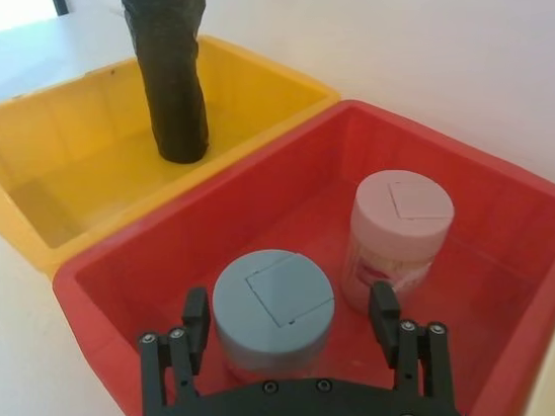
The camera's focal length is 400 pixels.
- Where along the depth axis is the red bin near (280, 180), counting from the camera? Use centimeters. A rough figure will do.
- ~28 centimeters
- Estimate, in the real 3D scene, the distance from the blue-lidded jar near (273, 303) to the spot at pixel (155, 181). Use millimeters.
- ~208 millimeters
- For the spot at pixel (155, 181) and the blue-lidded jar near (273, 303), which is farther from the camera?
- the spot at pixel (155, 181)
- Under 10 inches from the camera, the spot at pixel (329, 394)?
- yes
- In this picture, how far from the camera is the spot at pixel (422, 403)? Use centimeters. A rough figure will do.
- ~11 centimeters
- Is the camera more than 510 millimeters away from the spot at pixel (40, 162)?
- no
